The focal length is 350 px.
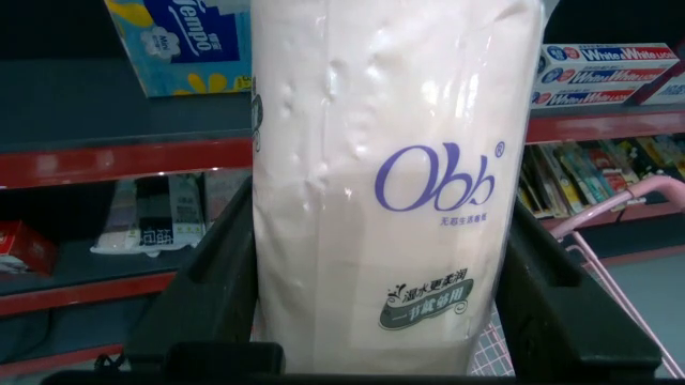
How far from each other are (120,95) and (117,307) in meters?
0.85

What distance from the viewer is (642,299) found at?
4.283 feet

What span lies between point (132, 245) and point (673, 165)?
1561 mm

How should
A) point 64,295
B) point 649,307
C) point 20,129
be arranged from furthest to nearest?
point 649,307 > point 64,295 > point 20,129

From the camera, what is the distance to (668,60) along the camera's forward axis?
1.522 ft

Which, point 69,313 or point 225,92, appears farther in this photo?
point 69,313

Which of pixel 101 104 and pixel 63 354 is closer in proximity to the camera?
pixel 101 104

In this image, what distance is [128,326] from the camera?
39.26 inches

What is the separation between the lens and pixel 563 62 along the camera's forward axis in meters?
0.42

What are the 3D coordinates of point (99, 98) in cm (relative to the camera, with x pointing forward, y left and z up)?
(40.4, 28.3, 11.0)

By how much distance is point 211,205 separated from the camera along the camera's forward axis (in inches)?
30.27

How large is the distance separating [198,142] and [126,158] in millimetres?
79

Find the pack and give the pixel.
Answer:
(396,182)

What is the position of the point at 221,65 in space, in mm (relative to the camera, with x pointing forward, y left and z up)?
(395, 136, 144)

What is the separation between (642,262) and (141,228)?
5.708 ft

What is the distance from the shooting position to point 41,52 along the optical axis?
0.42m

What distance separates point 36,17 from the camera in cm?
38.9

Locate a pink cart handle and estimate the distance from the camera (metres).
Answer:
(666, 187), 0.528 metres

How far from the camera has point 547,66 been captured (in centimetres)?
42.0
